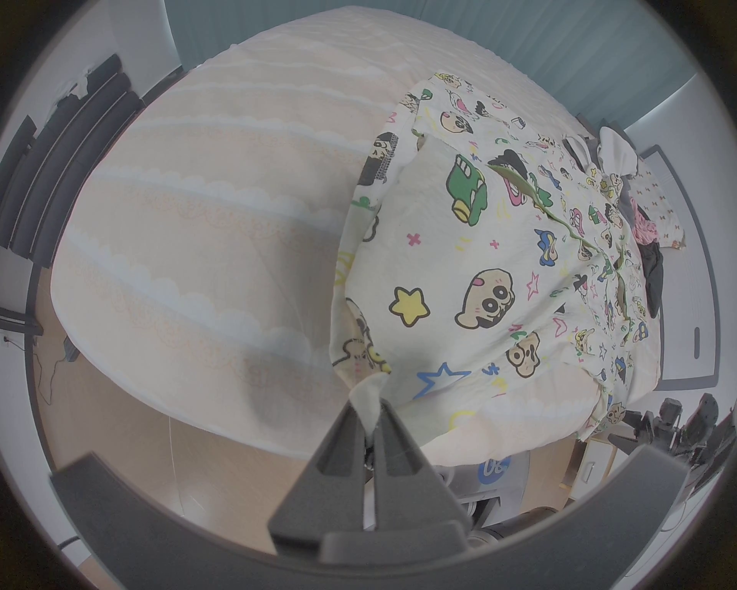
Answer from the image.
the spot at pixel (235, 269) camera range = 0.10 m
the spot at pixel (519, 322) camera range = 0.12 m
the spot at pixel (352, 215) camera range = 0.12 m
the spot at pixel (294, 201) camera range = 0.12 m
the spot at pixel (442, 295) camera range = 0.11 m
